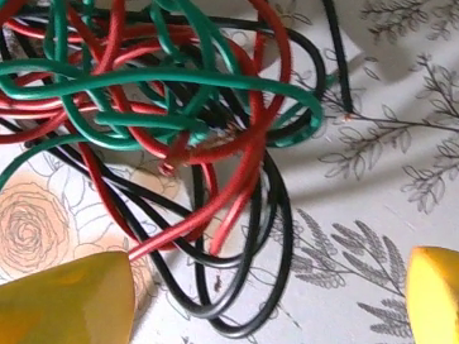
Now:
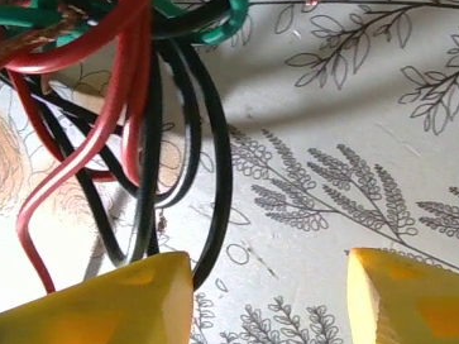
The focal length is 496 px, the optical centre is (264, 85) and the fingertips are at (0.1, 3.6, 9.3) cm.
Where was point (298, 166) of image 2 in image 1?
[324, 237]
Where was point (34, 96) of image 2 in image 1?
[102, 177]
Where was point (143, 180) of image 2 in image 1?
[247, 247]
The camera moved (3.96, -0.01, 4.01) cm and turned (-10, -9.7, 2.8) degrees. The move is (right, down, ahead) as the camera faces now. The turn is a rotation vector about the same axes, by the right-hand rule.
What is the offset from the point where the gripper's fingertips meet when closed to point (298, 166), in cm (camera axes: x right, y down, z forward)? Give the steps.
Match in image 1: (324, 237)
Lens distortion: small
Corrected for the turn = (324, 237) rotated by (10, 9.7, -2.8) degrees = (413, 145)
Disparity in x = 413 − 298 = 115 px
Pixels from centre = 413 − 264 = 149 px
Depth = (focal length × move right − pixels from centre × move ahead) / disparity = (496 × 3.96 − 149 × 4.01) / 115 = (1964.16 − 597.49) / 115 = 1366.67 / 115 = 11.9 cm
Right of the camera = (x − centre x) × depth / focal length = (298 − 264) × 11.9 / 496 = 0.8 cm
Down from the camera = (y − centre y) × depth / focal length = (166 − 85) × 11.9 / 496 = 1.9 cm
From the fingertips = (right, down, depth) − fingertips = (0.8, 1.9, 11.9) − (0.1, 3.6, 9.3) = (0.7, -1.7, 2.6) cm
Between the fingers? no
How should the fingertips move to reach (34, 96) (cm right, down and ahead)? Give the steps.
Match in image 1: (102, 177)
Lens distortion: small
Corrected for the turn = (102, 177) rotated by (10, 9.7, -2.8) degrees = (195, 93)
Disparity in x = 195 − 34 = 161 px
Pixels from centre = 195 − 264 = -69 px
Depth = (focal length × move right − pixels from centre × move ahead) / disparity = (496 × 3.96 − (-69) × 4.01) / 161 = (1964.16 − (-276.69)) / 161 = 2240.85 / 161 = 13.9 cm
Right of the camera = (x − centre x) × depth / focal length = (34 − 264) × 13.9 / 496 = -6.4 cm
Down from the camera = (y − centre y) × depth / focal length = (96 − 85) × 13.9 / 496 = 0.3 cm
From the fingertips = (right, down, depth) − fingertips = (-6.4, 0.3, 13.9) − (0.1, 3.6, 9.3) = (-6.5, -3.3, 4.6) cm
Between the fingers? no
